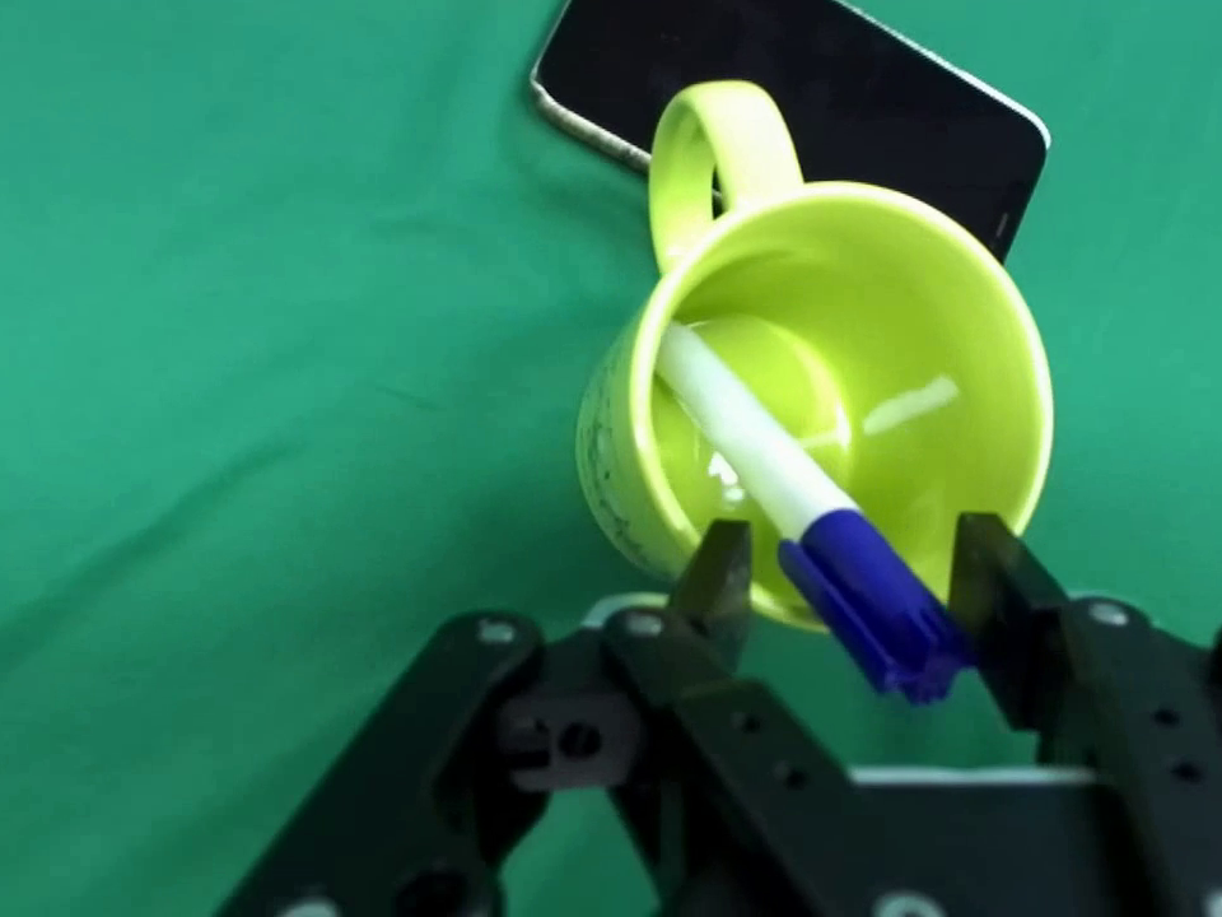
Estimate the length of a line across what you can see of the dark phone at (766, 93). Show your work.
Physical size ≈ 15.3 cm
Endpoints: (546, 40), (1044, 160)
Apparent size = sqrt((1044 - 546)^2 + (160 - 40)^2) = 512 px
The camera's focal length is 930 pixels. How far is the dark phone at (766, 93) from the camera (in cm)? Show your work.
Depth = focal length * physical size / apparent size = 930 * 15.3 / 512 = 27.8 cm
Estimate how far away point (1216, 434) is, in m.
0.302
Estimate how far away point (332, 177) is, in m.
0.247
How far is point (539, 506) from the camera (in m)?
0.253
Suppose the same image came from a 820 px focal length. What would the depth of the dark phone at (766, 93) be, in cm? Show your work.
Depth = focal length * physical size / apparent size = 820 * 15.3 / 512 = 24.5 cm
